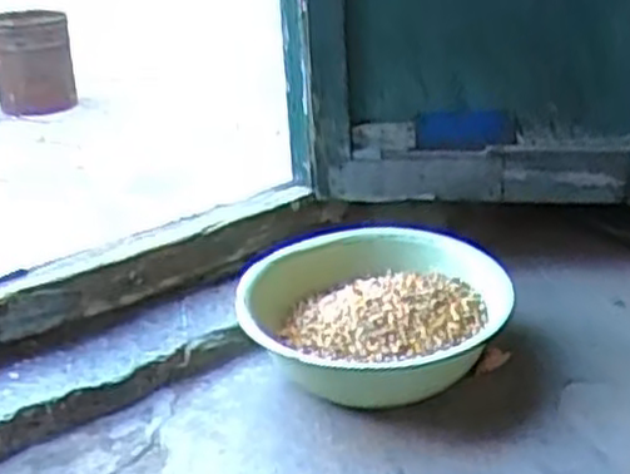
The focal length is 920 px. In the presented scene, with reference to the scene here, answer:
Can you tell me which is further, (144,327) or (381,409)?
(144,327)

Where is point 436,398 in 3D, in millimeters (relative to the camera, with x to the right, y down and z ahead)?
(148, 196, 1109)

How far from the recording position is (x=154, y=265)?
129.3 centimetres

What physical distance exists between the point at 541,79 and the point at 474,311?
0.364 m

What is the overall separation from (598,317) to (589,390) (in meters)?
0.161

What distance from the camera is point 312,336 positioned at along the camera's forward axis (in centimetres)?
116.8

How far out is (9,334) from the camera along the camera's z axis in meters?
1.171

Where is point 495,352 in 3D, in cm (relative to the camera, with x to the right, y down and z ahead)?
(23.4, 15.0, 117.5)

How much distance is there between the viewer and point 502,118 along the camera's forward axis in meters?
1.303

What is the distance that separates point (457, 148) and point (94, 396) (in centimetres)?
60.0

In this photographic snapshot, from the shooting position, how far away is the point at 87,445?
1.090 m

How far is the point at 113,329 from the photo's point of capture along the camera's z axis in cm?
123.6

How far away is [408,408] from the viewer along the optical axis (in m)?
1.105

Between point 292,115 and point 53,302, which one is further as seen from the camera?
point 292,115

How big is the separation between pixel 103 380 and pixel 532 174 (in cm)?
65.5

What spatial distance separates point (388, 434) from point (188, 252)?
0.404 meters

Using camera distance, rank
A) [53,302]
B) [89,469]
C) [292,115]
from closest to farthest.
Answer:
[89,469]
[53,302]
[292,115]

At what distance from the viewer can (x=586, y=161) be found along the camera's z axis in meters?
1.299

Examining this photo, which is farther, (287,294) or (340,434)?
(287,294)

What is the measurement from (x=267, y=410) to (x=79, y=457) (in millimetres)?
228

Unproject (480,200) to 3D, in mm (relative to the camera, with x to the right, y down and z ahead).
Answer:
(243, -54, 1334)

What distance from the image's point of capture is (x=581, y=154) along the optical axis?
1.295 m

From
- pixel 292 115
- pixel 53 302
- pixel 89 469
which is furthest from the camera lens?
pixel 292 115
